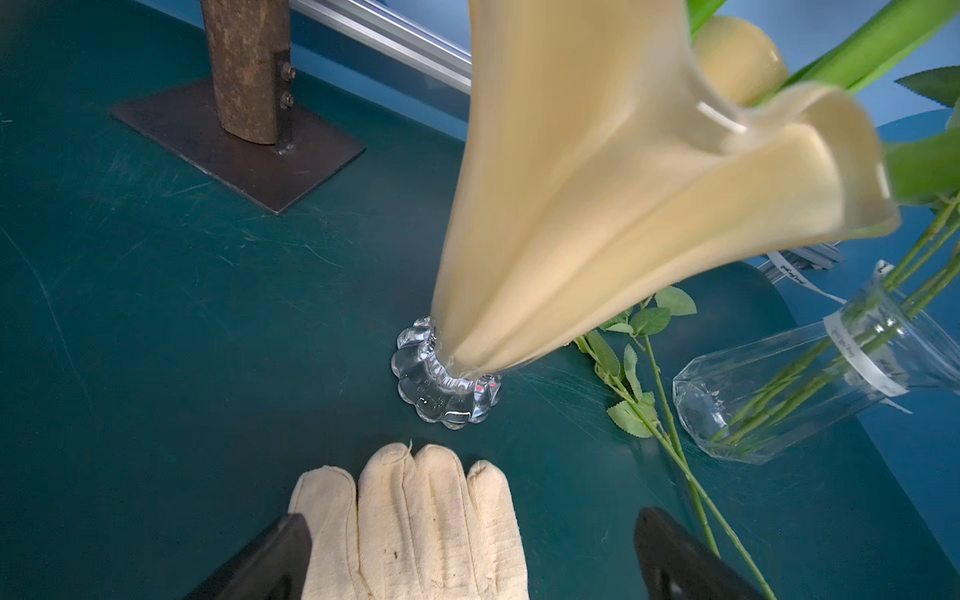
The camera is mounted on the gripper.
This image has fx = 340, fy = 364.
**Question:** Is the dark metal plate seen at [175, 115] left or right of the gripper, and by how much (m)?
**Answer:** Close to 0.244 metres left.

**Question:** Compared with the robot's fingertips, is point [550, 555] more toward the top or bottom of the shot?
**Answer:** Point [550, 555] is nearer the bottom of the shot than the robot's fingertips.

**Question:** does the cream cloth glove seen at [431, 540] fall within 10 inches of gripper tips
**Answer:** Yes.

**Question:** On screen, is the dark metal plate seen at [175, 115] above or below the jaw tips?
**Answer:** The dark metal plate seen at [175, 115] appears above the jaw tips in the picture.

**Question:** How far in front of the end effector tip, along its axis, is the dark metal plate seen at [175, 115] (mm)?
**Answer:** Around 253 millimetres forward.

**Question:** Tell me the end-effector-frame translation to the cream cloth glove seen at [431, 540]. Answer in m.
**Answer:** It's 0.024 metres left, 0.103 metres down and 0.055 metres forward.

